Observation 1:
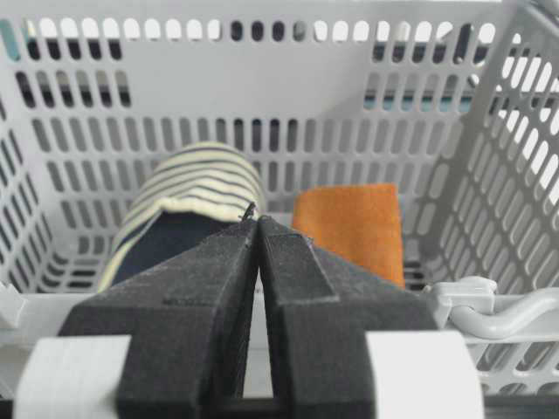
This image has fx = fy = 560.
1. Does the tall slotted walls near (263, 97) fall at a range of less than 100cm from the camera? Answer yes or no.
yes
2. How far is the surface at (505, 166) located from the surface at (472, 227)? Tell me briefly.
Looks like 7.3cm.
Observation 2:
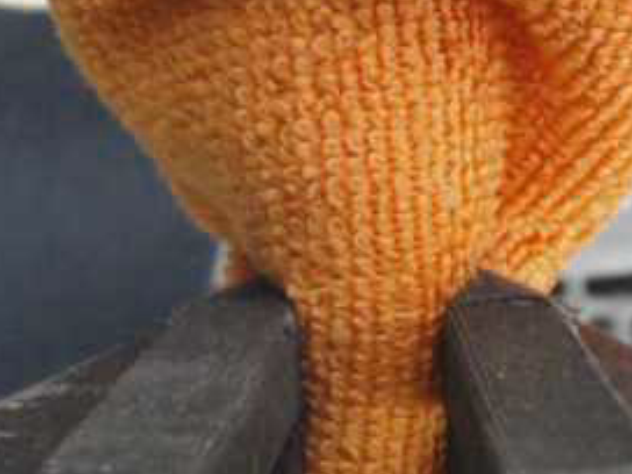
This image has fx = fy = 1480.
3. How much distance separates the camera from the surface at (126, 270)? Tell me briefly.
35.6cm, roughly.
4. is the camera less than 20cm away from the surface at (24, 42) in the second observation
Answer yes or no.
no
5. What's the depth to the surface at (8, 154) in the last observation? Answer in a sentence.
The camera is 35.5cm from the surface at (8, 154) in the last observation.
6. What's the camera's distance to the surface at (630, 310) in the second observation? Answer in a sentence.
The camera is 45.7cm from the surface at (630, 310) in the second observation.
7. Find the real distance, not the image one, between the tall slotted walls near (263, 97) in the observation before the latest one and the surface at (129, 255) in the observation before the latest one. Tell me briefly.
Approximately 17.5cm.
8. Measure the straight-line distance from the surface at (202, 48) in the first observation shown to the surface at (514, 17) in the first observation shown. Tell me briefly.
Straight line: 23.9cm.
